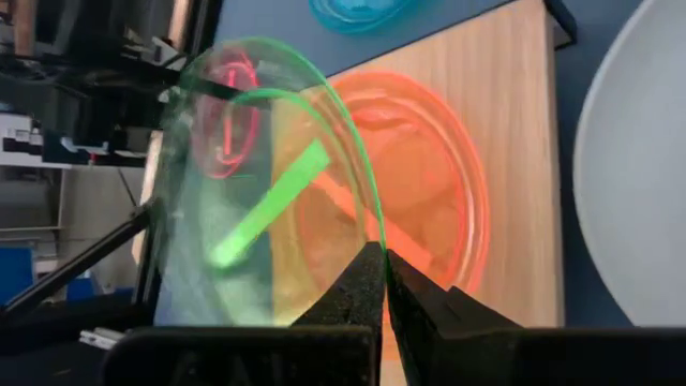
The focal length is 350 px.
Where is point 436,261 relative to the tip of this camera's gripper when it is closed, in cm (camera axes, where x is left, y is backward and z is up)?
(-3.4, -5.5, -1.2)

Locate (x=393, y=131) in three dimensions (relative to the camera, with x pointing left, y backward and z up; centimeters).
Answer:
(-2.6, -18.0, 3.3)

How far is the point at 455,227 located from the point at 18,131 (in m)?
2.752

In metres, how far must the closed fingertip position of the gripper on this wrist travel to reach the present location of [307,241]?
0.051

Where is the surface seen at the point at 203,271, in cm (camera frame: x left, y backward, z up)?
(7.4, -18.3, -4.0)

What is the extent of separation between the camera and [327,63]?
0.289m

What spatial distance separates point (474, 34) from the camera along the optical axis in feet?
0.512

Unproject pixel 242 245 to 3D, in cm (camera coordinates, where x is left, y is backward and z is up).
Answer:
(5.0, -17.2, -2.4)

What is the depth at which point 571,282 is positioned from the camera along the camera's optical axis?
164 millimetres

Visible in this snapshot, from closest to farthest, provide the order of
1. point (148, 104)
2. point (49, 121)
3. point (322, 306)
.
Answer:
point (322, 306) → point (49, 121) → point (148, 104)

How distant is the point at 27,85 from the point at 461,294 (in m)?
0.516

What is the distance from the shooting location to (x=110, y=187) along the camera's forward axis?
3607 mm

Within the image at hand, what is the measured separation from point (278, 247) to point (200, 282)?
0.179 ft

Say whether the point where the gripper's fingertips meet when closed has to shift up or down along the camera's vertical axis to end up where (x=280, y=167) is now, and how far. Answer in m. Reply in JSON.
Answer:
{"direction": "up", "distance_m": 0.031}

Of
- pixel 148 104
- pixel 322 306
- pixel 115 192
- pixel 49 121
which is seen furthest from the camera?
pixel 115 192

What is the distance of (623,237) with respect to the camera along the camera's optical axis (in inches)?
5.41

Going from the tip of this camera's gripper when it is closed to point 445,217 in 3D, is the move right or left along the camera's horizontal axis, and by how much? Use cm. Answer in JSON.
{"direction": "right", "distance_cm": 3.7}

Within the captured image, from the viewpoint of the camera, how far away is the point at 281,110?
0.508ft

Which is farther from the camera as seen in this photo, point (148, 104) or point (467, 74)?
point (148, 104)

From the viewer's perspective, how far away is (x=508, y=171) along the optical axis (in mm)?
145

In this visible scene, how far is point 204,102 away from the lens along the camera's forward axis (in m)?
0.180

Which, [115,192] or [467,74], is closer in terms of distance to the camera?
[467,74]

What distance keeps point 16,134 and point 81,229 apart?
255.5cm

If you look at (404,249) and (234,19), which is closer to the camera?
(404,249)

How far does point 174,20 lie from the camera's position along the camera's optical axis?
51.8 centimetres

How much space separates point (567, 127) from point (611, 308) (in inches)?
3.36

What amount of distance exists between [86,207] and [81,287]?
0.960 metres
